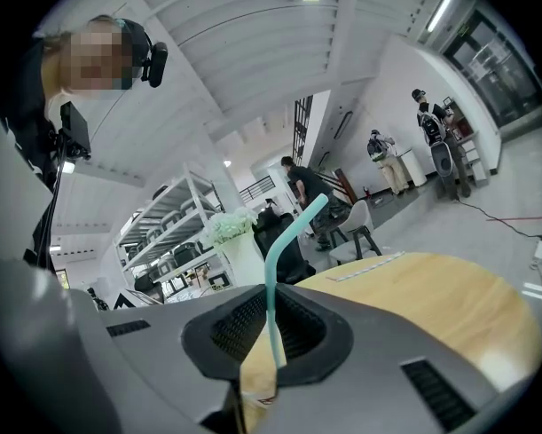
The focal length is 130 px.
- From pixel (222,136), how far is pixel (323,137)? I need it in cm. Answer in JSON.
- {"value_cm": 339}
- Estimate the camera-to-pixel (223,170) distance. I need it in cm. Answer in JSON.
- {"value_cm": 173}
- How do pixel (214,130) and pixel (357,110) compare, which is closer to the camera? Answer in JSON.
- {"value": "pixel (214,130)"}
